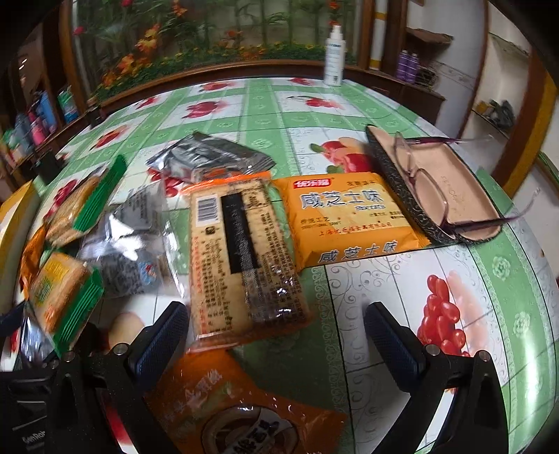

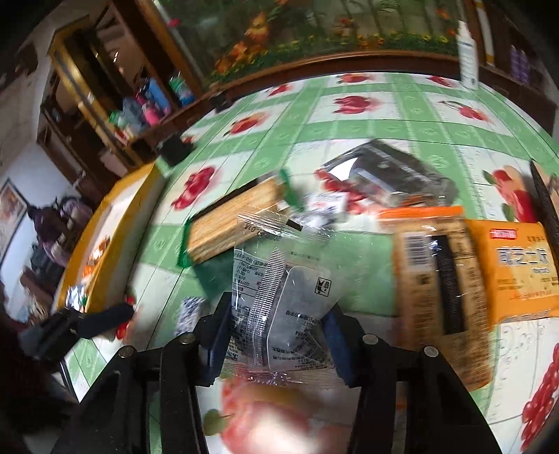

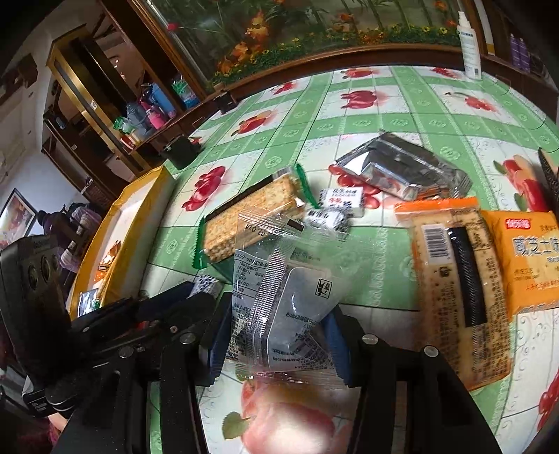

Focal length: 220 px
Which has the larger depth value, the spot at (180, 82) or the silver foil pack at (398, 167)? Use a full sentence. Of the spot at (180, 82) and the silver foil pack at (398, 167), the one farther from the camera is the spot at (180, 82).
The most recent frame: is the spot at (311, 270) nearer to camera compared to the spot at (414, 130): Yes
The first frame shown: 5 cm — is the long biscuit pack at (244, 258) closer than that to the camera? No
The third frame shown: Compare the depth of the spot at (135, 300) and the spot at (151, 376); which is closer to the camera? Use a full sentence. For the spot at (135, 300) versus the spot at (151, 376), closer to the camera is the spot at (151, 376).
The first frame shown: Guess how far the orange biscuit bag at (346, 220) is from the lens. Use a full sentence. The z-distance from the camera to the orange biscuit bag at (346, 220) is 12.8 cm.
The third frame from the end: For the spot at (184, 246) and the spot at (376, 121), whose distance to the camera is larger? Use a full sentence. From the camera's viewpoint, the farther of the spot at (184, 246) and the spot at (376, 121) is the spot at (376, 121).
